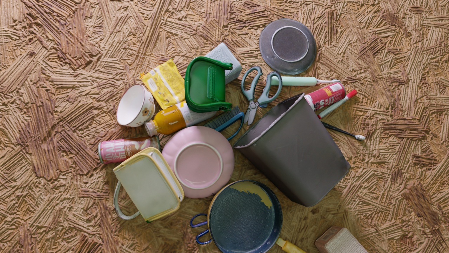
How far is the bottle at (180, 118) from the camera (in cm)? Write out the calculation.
Edge pixels: (149, 136), (215, 111)
True size ~ 18.3 cm
Size in pixels = sqrt((215 - 149)**2 + (136 - 111)**2) = 71 px
Focal length ~ 320 px
Distance from the camera = focal length * true size / size in pixels = 320 * 18.3 / 71 = 82.5 cm
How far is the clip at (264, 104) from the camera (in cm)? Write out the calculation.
Edge pixels: (264, 87), (261, 107)
True size ~ 5.7 cm
Size in pixels = sqrt((264 - 261)**2 + (107 - 87)**2) = 20 px
Distance from the camera = focal length * true size / size in pixels = 320 * 5.7 / 20 = 91.2 cm
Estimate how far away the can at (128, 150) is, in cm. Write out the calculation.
Edge pixels: (98, 153), (160, 146)
True size ~ 15.8 cm
Size in pixels = sqrt((160 - 98)**2 + (153 - 146)**2) = 62 px
Distance from the camera = focal length * true size / size in pixels = 320 * 15.8 / 62 = 81.5 cm
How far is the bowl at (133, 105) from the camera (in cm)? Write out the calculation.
Edge pixels: (136, 84), (136, 127)
True size ~ 11.0 cm
Size in pixels = 127 - 84 = 43 px
Distance from the camera = focal length * true size / size in pixels = 320 * 11.0 / 43 = 81.9 cm
